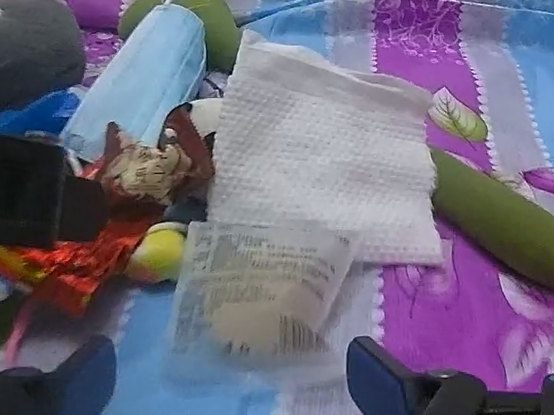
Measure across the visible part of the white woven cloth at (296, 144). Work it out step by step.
True size: about 11.6 cm
Edge pixels: (219, 124), (435, 182)
Size in the image = sqrt((435 - 219)^2 + (182 - 124)^2) = 224 px
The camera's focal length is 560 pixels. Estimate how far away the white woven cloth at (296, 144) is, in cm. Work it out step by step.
Depth = focal length * true size / size in the image = 560 * 11.6 / 224 = 29.0 cm
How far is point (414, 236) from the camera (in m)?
0.26
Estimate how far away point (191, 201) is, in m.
0.29
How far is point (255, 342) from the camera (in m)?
0.22
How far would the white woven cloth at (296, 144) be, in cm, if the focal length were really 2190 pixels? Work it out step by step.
Depth = focal length * true size / size in the image = 2190 * 11.6 / 224 = 113.4 cm
